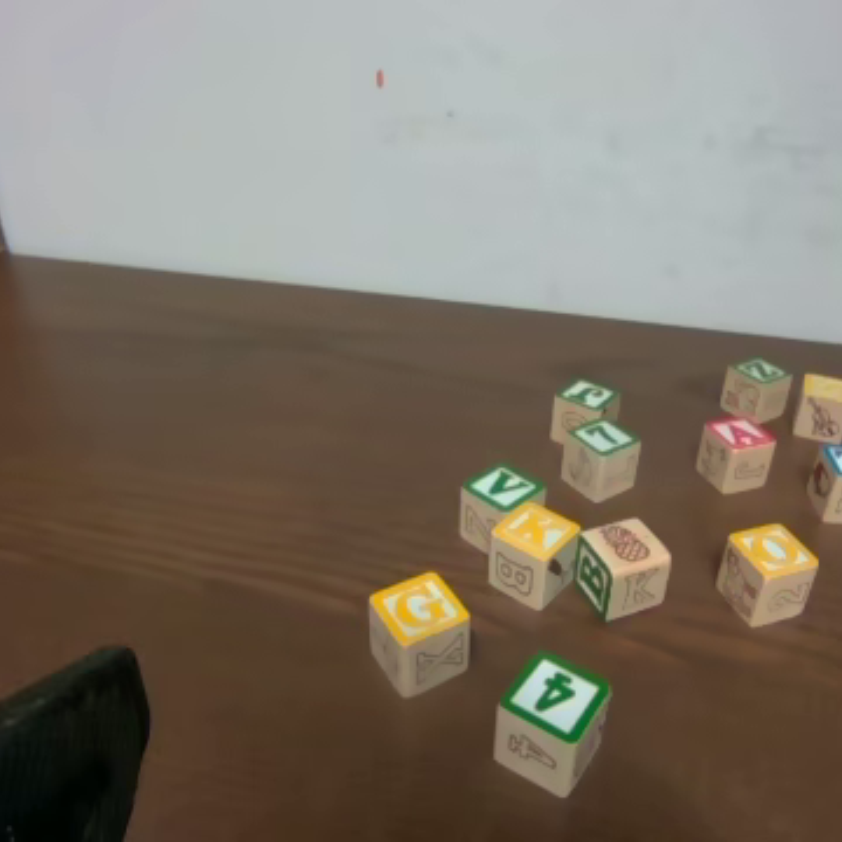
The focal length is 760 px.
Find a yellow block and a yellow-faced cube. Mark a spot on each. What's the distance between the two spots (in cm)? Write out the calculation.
Yellow block: at (534, 529), depth ≈ 33.7 cm
Yellow-faced cube: at (419, 618), depth ≈ 28.8 cm
Difference in the image plane ≈ 5.3 cm
Depth difference = 33.7 − 28.8 = 4.9 cm
Straight-line distance = √(difference in the image plane² + depth difference²) = √(5.3² + 4.9²) = 7.2 cm
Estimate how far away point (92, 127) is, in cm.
60.7
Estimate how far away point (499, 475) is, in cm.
37.0
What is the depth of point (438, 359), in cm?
54.3
